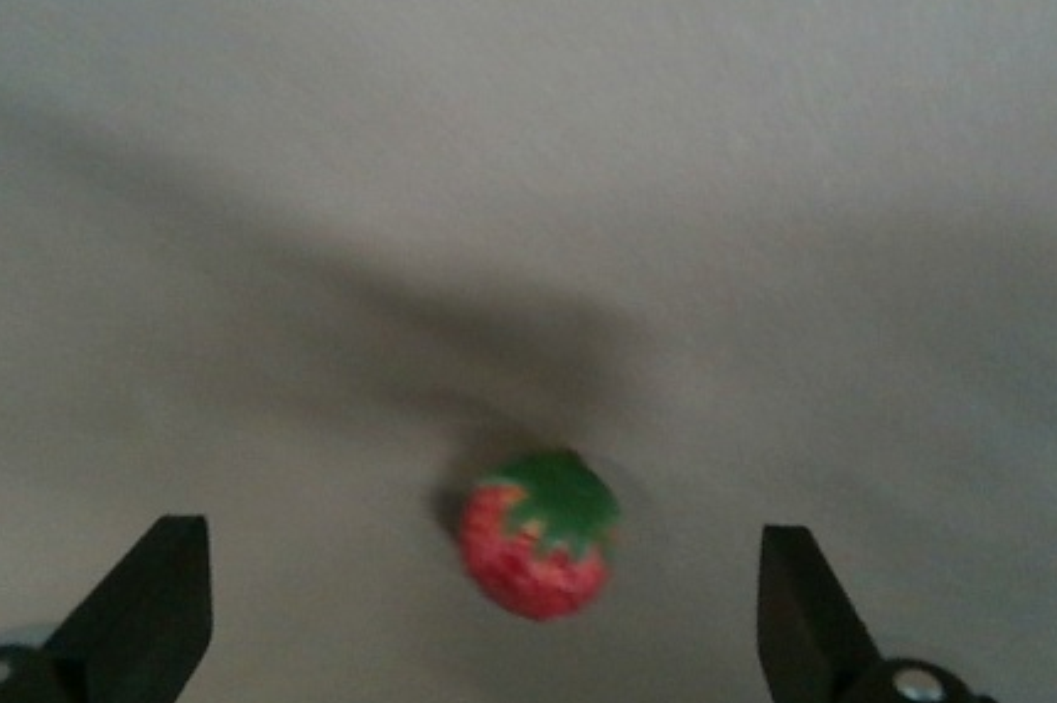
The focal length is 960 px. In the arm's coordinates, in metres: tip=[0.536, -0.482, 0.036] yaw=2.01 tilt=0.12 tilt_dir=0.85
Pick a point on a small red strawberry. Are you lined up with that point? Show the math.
Small red strawberry: pixel (542, 517)
Where the gripper would land: (487, 517)
Error right in the image ≈ 0.010 m
Error up in the image ≈ 0.000 m
Image right, in the arm's axes = (cos(yaw), sin(yaw)) = (cos(2.01), sin(2.01)) = (-0.425, 0.905)
Image up, in the arm's axes = (-sin(yaw), cos(yaw)) = (-0.905, -0.425)
Move = error right × image right + error up × image up = 0.010 × (-0.425, 0.905) + 0.000 × (-0.905, -0.425) = (-0.004, 0.009) m
Goal = tip + move = (0.536, -0.482) + (-0.004, 0.009) = (0.532, -0.473) m
Length of the move = √((-0.004)² + 0.009²) = 0.010 m
Lined up (within 0.02 m)? 0.010 < 0.02, so yes
